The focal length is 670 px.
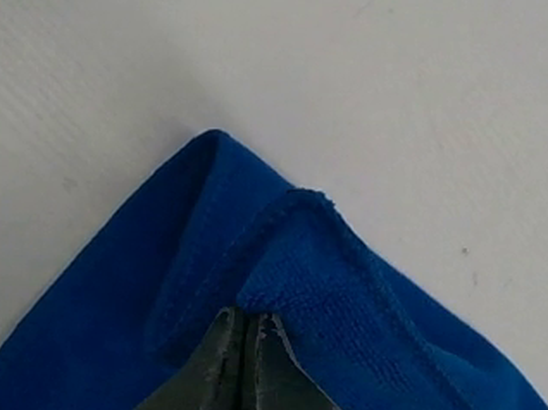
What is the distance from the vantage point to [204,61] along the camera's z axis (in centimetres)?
23.4

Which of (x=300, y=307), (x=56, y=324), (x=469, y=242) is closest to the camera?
(x=300, y=307)

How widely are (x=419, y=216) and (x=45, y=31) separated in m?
0.151

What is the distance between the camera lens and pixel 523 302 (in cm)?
28.0

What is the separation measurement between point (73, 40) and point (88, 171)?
0.140ft

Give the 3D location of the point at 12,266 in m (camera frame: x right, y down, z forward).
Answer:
(-0.081, 0.019, 0.211)

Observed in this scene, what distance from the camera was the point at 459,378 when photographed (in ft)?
0.833

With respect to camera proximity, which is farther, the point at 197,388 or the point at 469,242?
the point at 469,242

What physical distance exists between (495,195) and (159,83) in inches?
5.67

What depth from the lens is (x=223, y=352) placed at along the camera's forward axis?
0.115 m

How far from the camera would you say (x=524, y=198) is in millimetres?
282

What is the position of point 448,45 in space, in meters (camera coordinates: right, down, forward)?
(0.071, -0.064, 0.270)

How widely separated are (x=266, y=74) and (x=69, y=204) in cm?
8.2

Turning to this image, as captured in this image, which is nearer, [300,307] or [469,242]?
[300,307]

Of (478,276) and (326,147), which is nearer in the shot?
(326,147)

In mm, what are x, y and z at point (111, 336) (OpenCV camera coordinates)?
(-52, 42, 216)

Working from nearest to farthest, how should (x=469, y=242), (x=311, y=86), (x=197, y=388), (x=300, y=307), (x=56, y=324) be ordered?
(x=197, y=388), (x=300, y=307), (x=56, y=324), (x=311, y=86), (x=469, y=242)

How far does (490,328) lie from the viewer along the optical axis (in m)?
0.274

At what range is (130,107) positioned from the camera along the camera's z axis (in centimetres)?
22.5

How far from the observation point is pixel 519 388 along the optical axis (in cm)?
27.4

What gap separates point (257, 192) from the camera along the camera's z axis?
23.1 centimetres

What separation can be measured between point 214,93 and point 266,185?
0.120 ft
